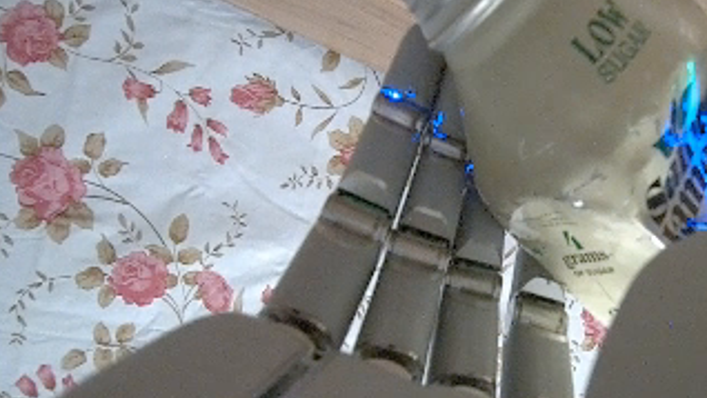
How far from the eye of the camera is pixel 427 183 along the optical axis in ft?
0.388

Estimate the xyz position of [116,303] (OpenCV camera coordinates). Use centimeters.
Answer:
(-21.5, 9.6, 52.9)

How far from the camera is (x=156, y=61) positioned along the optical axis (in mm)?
527

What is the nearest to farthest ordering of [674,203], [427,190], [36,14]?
[674,203]
[427,190]
[36,14]

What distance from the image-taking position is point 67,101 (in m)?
0.524

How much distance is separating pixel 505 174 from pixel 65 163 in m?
0.504

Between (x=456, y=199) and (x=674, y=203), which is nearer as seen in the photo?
(x=674, y=203)

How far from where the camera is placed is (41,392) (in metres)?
0.520

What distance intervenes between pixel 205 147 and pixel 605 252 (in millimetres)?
471

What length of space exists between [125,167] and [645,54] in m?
0.508

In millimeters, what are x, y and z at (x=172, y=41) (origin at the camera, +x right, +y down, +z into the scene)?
(-155, -128, 528)

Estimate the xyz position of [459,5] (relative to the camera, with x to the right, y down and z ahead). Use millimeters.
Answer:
(23, -36, 104)

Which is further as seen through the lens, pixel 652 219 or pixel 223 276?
pixel 223 276

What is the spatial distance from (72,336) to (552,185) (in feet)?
1.754

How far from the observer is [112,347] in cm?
53.0

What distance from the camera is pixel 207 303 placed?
1.744 feet

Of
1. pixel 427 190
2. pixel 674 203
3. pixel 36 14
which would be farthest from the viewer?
pixel 36 14

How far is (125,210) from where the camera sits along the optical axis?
52.9 centimetres

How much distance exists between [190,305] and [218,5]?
0.871 feet

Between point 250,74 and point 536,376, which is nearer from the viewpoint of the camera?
point 536,376

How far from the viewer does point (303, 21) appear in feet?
1.571

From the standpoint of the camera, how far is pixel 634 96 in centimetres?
9.0
